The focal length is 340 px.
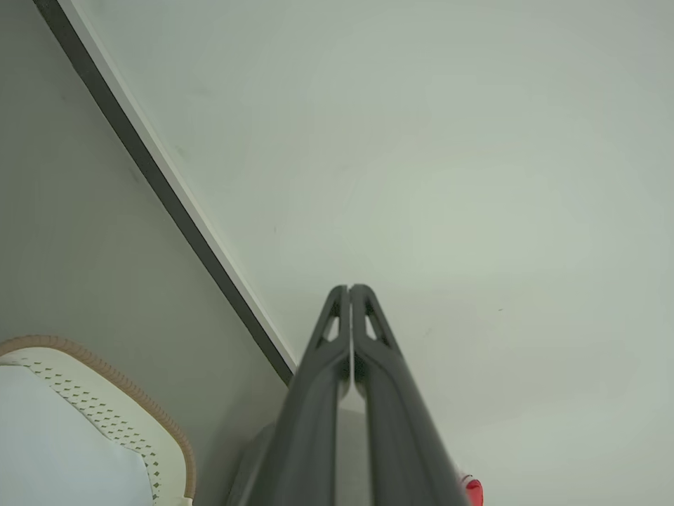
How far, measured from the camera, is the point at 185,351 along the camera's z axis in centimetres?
66.0

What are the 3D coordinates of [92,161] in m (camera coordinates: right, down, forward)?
(-0.415, -0.155, 0.581)

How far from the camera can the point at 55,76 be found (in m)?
0.552

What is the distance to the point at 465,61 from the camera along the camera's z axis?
51.4cm

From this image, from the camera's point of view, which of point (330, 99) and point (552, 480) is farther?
point (552, 480)

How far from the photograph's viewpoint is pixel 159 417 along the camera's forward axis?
1.345 ft

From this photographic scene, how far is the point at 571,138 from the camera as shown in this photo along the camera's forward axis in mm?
545

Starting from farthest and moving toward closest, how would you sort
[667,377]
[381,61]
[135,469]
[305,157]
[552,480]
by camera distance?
[552,480]
[667,377]
[305,157]
[381,61]
[135,469]

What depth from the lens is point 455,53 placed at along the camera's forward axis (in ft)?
1.674

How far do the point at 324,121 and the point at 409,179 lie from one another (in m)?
0.179

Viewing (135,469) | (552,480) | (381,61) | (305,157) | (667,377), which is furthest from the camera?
(552,480)

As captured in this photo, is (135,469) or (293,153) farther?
(293,153)

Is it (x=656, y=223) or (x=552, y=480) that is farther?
(x=552, y=480)

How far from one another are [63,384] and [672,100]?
0.906 m

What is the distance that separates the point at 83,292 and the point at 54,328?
2.70 inches

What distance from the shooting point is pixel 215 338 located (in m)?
0.747

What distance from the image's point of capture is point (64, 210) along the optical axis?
516 millimetres

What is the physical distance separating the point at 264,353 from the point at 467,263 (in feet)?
1.826

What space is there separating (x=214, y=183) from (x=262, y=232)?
5.17 inches

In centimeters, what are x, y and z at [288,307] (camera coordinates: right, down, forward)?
(-11.3, 13.0, 80.9)

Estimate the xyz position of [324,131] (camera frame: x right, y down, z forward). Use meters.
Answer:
(-0.020, -0.207, 0.593)

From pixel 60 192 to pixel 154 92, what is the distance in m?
0.227

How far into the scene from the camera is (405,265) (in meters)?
0.708
